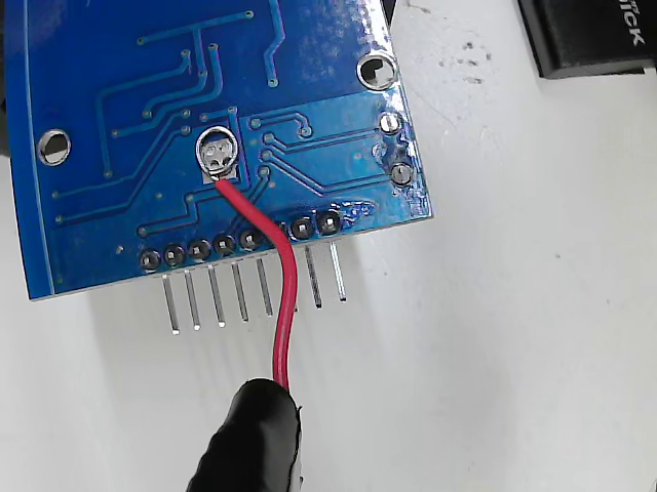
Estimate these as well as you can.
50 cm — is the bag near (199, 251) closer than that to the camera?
I don't see any bag in this image.
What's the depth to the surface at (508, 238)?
About 22.0 cm.
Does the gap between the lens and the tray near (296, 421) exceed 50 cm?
I can't see the tray here.
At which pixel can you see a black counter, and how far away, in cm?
I can't find the black counter in this picture.
